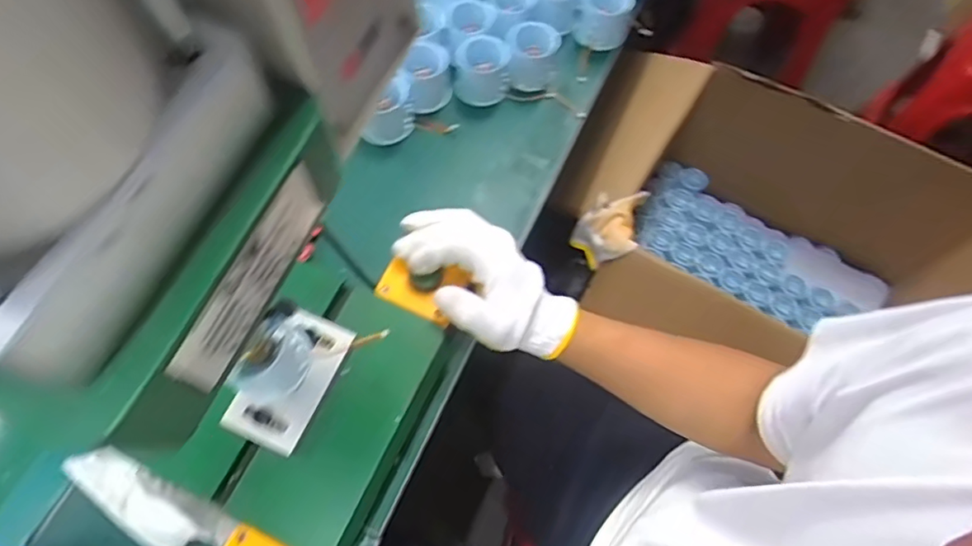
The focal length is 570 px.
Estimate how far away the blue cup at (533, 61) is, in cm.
64.5
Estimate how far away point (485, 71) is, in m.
0.599
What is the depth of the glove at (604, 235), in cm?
92.8
